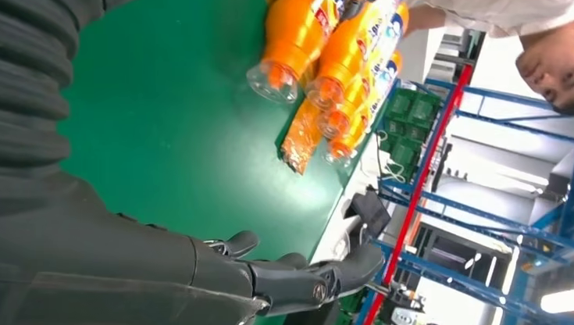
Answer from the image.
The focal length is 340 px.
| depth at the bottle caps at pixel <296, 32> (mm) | 379 |
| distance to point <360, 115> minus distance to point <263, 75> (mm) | 243 |
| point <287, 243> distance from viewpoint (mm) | 666 |
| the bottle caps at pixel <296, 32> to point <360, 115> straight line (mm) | 286 |
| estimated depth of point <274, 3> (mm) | 387 |
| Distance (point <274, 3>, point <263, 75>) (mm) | 82 |
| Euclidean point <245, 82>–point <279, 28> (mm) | 72 |
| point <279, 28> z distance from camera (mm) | 382 |
